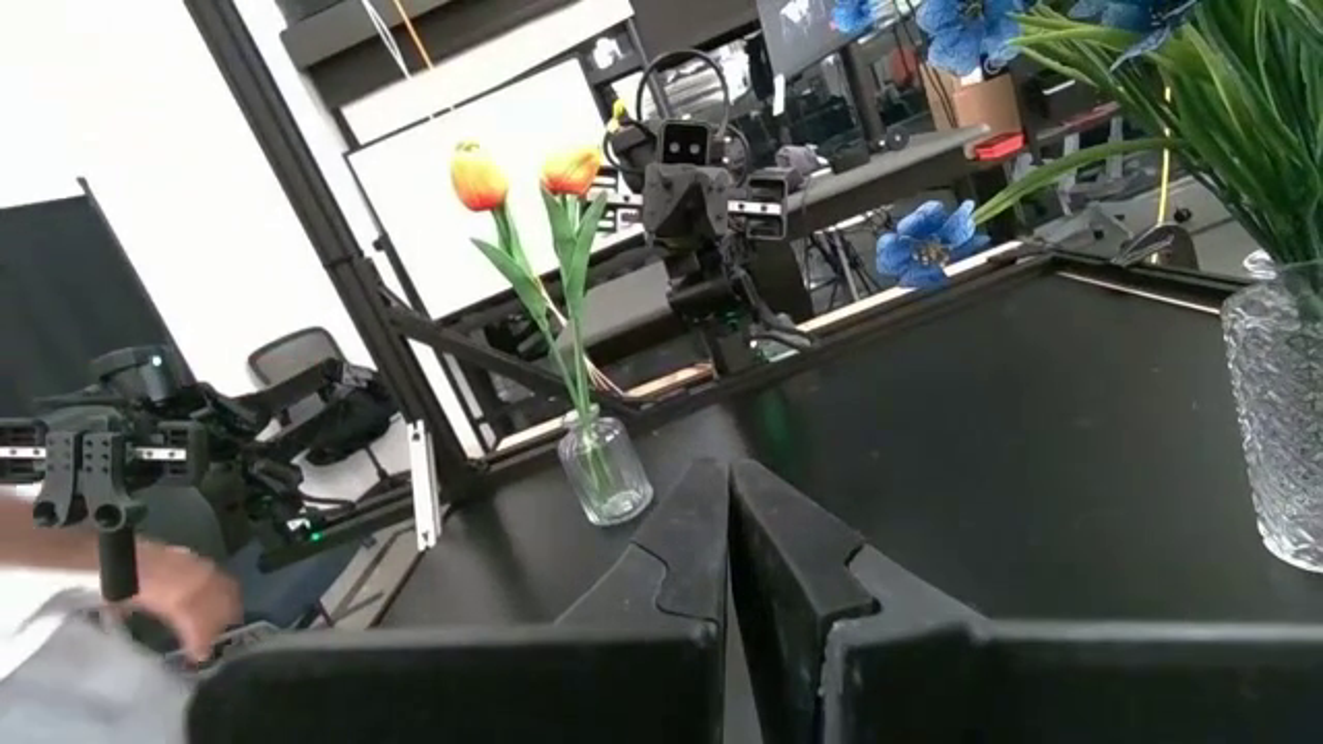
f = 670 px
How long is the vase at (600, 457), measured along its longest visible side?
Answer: 3.7 inches
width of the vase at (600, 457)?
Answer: 2.4 inches
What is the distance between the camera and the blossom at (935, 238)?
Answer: 8.9 inches
